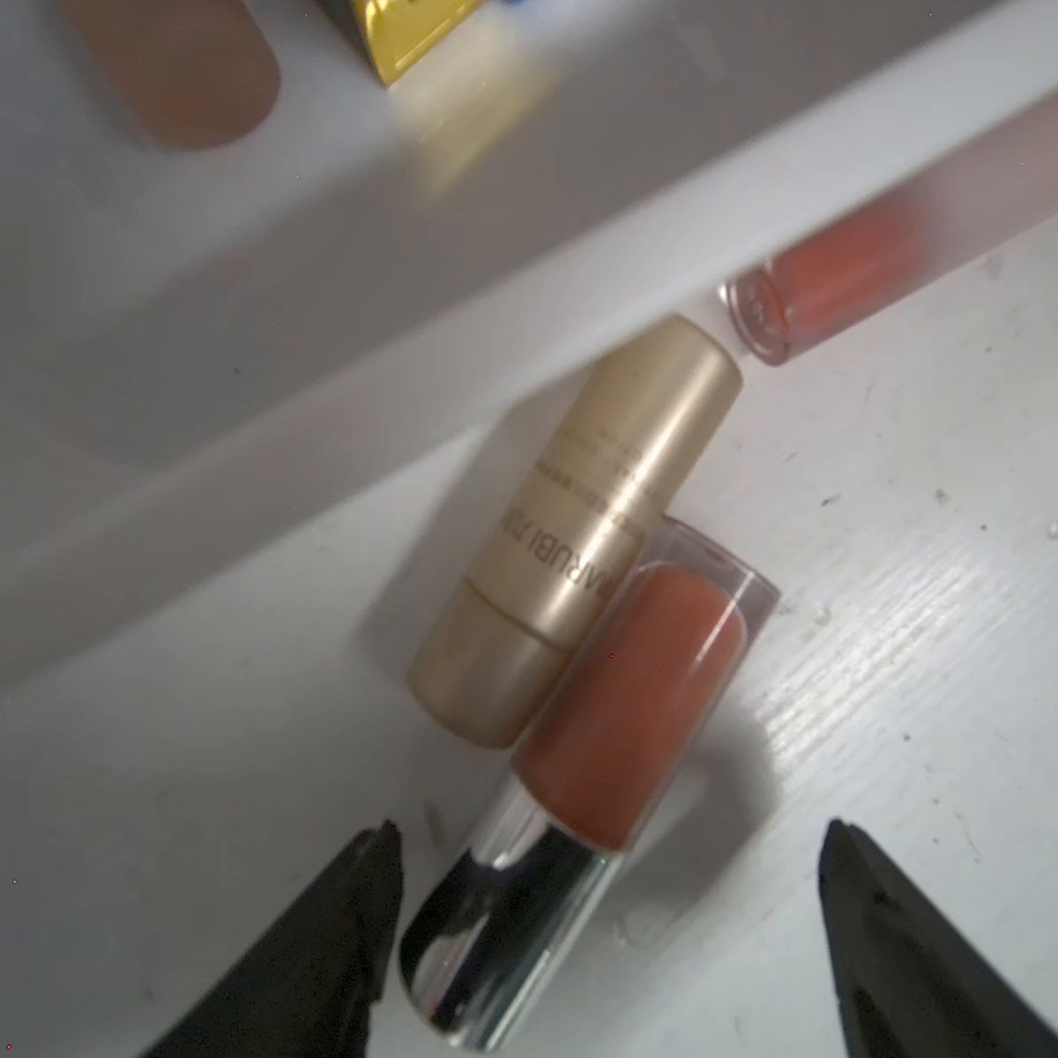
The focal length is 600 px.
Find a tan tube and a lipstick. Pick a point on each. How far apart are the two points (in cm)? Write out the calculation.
Tan tube: at (653, 402), depth ≈ 8.8 cm
Lipstick: at (489, 938), depth ≈ 8.6 cm
Difference in the image plane ≈ 7.7 cm
Depth difference = 8.8 − 8.6 = 0.2 cm
Straight-line distance = √(difference in the image plane² + depth difference²) = √(7.7² + 0.2²) = 7.7 cm
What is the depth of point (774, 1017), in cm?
11.2
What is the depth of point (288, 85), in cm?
9.2
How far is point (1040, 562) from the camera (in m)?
0.11
